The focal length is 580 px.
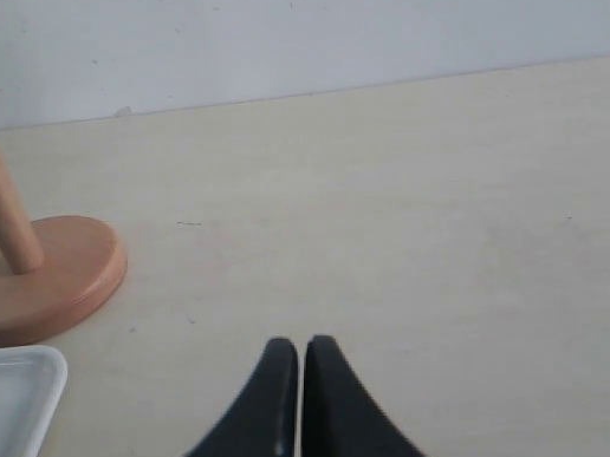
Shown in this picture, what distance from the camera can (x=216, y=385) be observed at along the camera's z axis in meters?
0.339

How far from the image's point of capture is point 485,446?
286mm

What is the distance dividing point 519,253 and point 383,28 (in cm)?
31.9

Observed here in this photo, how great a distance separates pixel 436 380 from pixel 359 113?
0.347m

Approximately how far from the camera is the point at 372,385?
0.324m

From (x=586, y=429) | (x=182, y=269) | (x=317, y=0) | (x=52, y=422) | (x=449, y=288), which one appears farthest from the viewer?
(x=317, y=0)

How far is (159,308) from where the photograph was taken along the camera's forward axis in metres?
0.399

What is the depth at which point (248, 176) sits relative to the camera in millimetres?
528

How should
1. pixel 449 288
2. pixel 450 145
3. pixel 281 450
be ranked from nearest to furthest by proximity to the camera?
pixel 281 450, pixel 449 288, pixel 450 145

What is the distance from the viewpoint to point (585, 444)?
0.281 meters

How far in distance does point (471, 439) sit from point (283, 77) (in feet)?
1.500

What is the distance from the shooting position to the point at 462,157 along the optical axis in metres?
0.507

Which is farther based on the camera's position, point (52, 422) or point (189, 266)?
point (189, 266)

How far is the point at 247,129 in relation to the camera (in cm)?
60.8

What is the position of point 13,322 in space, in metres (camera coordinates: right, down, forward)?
(-0.187, 0.061, 0.378)

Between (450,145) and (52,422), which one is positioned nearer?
(52,422)

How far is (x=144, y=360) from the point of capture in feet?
1.186

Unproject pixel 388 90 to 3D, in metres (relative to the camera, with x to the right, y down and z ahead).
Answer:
(0.092, -0.152, 0.641)

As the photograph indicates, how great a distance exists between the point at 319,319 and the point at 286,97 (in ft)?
1.167

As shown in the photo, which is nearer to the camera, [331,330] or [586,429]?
[586,429]

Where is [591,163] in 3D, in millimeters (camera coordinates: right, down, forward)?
(231, -52, 473)

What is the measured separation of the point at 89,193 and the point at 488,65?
1.430 feet

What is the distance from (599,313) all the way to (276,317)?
0.195 metres
